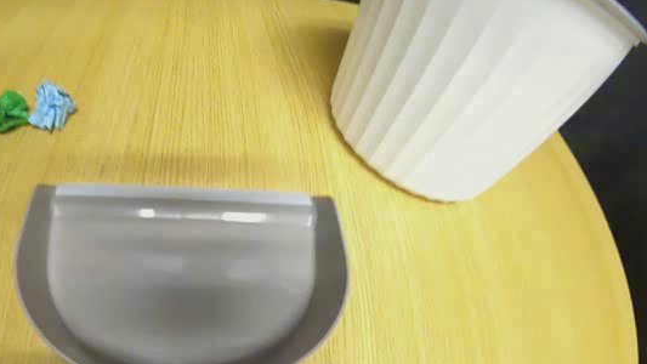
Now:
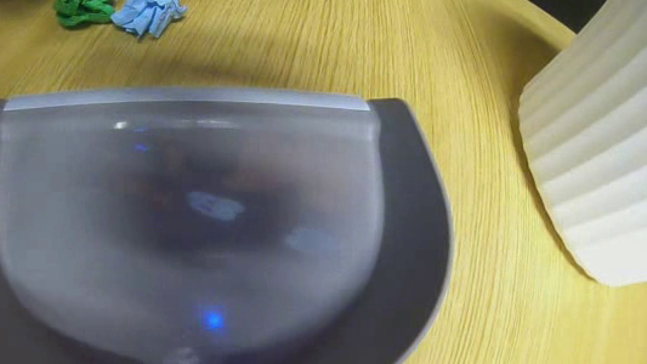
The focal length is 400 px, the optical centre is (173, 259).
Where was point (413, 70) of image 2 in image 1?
[241, 105]
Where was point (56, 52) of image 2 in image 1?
out of view
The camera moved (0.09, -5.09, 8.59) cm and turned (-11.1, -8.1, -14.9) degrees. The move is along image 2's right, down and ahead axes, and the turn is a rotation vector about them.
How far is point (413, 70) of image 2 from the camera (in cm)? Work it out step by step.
In image 1: (241, 105)
Lens distortion: too large to triangulate
Depth by eye ≈ 18.2 cm
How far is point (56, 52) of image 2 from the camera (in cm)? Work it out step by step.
In image 1: out of view, so can't triangulate
Depth by eye ≈ 19.4 cm
